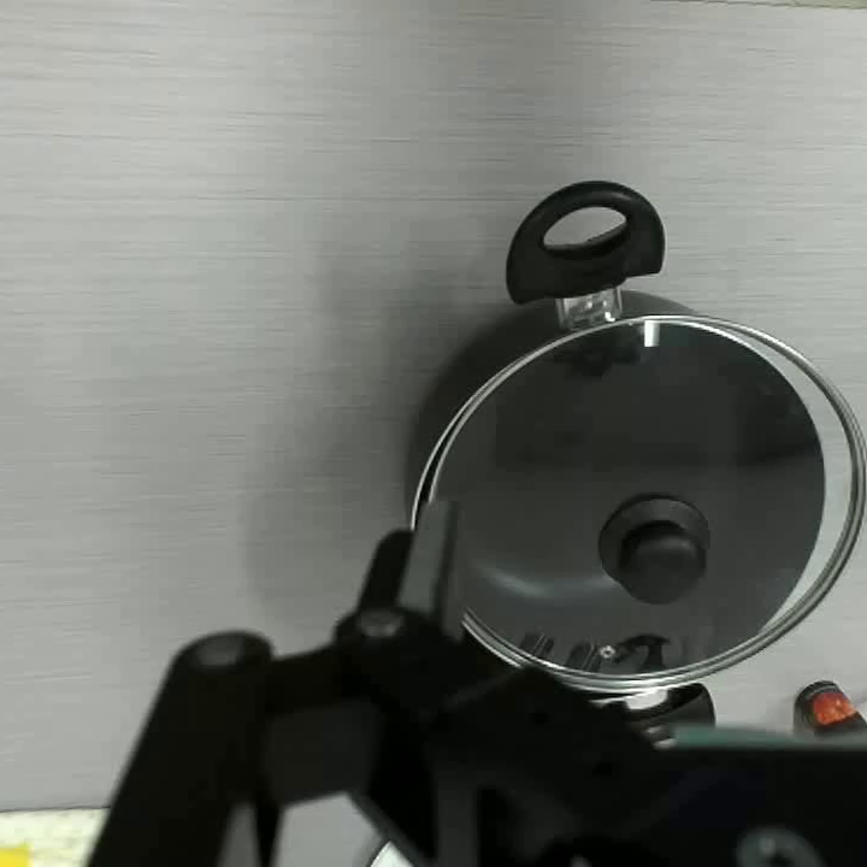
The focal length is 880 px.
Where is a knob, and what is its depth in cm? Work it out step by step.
Location: (662, 565)
Edge pixels: (620, 586), (694, 507)
Span in pixels = √((694 - 620)² + (586 - 507)²) = 108 px
Physical span ≈ 5.8 cm
Distance = focal length × physical span / span in pixels = 880 × 5.8 / 108 = 47.3 cm
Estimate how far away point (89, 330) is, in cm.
51.3
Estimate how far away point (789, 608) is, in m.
0.556
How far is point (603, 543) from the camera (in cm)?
49.2
